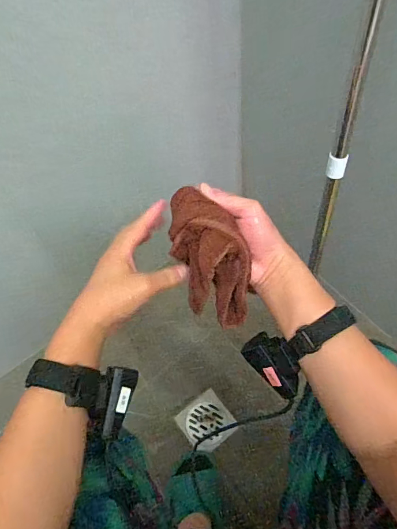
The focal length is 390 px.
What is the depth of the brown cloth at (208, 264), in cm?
41.5
